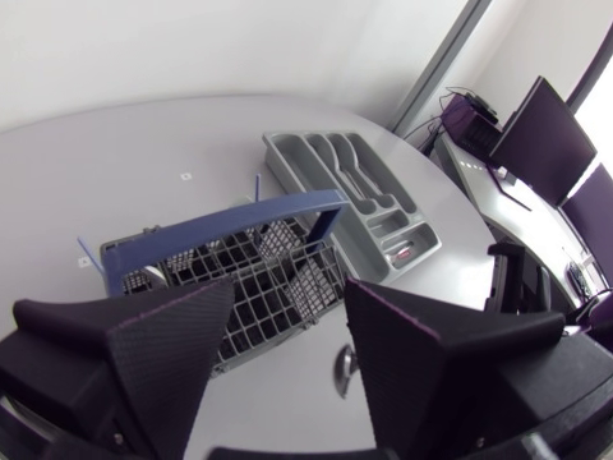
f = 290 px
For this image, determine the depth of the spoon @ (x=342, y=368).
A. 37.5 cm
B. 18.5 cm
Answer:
A
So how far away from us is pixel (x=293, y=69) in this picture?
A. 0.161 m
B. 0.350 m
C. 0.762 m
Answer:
C
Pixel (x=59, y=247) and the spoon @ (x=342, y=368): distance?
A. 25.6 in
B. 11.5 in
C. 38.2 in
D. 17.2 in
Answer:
D
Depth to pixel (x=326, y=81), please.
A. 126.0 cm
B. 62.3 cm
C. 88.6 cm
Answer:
C
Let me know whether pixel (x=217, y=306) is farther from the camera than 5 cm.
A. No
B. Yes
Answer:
B
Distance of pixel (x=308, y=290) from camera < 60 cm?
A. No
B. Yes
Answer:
B
